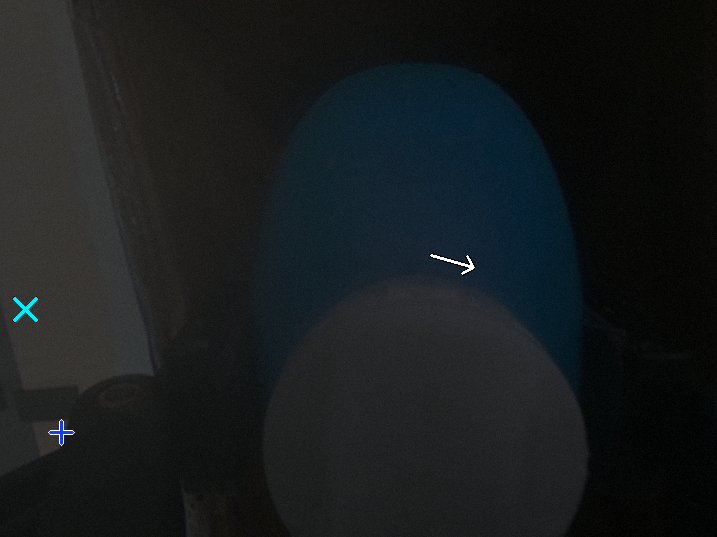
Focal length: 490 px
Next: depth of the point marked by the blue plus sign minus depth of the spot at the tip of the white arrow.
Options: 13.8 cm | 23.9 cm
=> 23.9 cm
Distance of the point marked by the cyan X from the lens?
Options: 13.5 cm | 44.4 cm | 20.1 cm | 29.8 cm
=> 29.8 cm
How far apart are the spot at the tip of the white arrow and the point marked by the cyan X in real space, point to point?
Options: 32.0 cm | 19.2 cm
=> 32.0 cm
